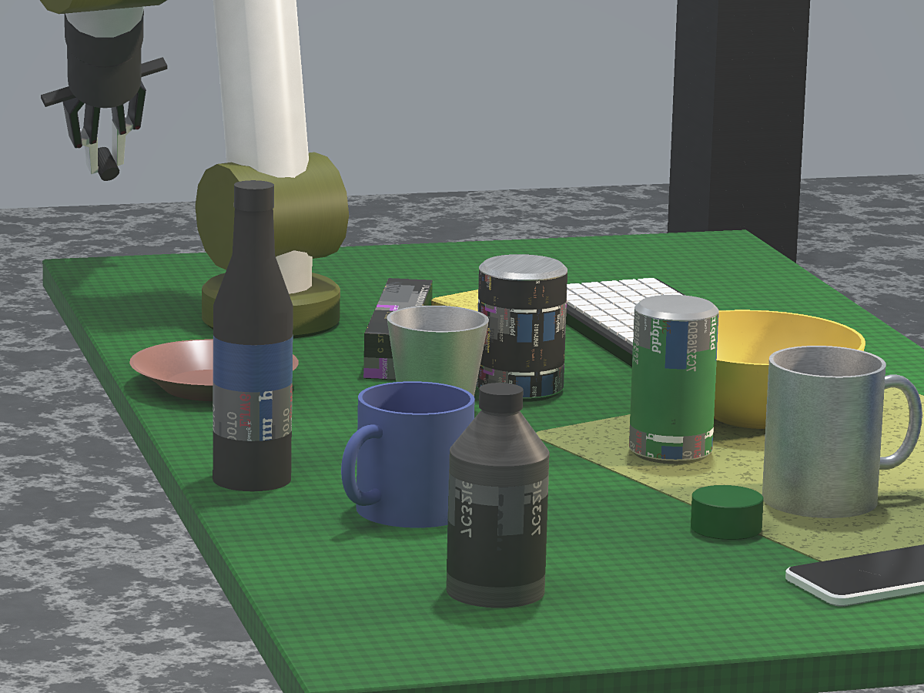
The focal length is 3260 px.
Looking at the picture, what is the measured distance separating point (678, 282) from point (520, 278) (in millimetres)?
457

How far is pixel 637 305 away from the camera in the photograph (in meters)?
2.55

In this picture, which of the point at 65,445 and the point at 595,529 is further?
the point at 65,445

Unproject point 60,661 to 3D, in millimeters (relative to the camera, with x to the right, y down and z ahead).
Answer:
(-546, 429, 4436)

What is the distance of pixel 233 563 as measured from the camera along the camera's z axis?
231.1cm

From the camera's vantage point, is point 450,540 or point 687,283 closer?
point 450,540

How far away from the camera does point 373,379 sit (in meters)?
2.77

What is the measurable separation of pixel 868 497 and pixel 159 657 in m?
2.16

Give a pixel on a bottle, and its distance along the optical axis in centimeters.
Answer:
(252,353), 243.9 centimeters

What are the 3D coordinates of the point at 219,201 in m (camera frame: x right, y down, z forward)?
(-0.215, -0.128, 2.885)

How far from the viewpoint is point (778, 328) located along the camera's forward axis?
9.016ft

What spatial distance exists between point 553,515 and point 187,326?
599mm

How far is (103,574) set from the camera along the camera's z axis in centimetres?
477.7

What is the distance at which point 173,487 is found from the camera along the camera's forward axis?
8.226 feet

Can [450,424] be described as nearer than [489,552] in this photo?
No

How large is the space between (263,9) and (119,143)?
32.8 centimetres

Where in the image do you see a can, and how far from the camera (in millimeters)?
[523, 323], 2694 millimeters

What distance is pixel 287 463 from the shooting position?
2.48 meters

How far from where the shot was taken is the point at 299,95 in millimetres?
2886
